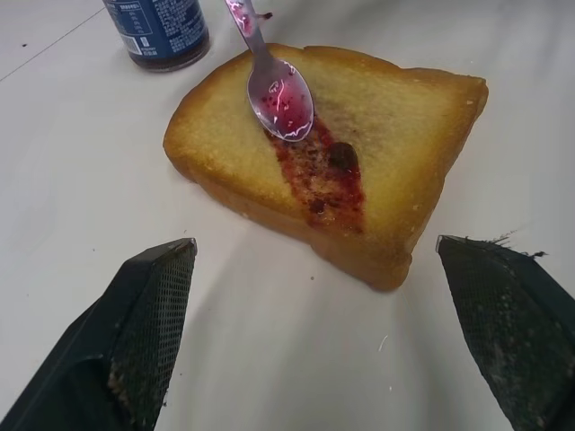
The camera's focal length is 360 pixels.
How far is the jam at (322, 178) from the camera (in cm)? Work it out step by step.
Actual span ≈ 2.9 cm
Edges: (292, 191), (358, 164)
Apparent span = √((358 − 292)² + (191 − 164)²) = 71 px
Distance from the camera = focal length × actual span ÷ apparent span = 360 × 2.9 ÷ 71 = 14.7 cm
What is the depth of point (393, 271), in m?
0.124
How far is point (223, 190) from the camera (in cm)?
15.6
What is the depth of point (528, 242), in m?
0.141
